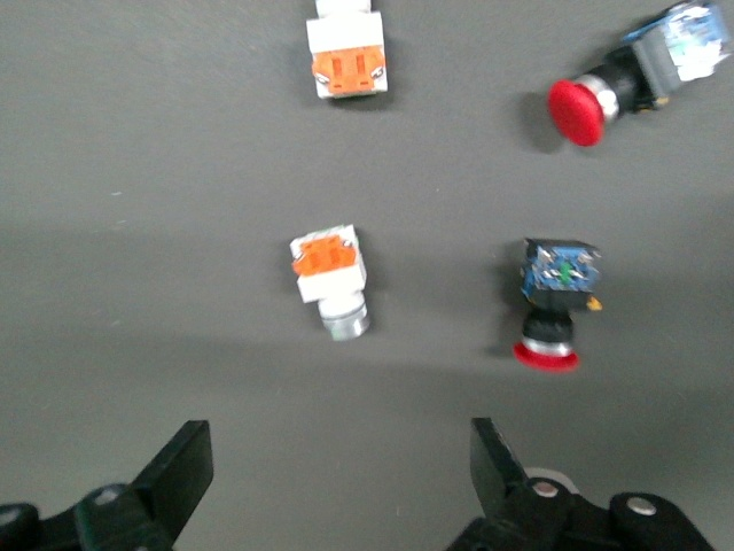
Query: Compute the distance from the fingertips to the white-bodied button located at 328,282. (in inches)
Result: ~4.3 inches.
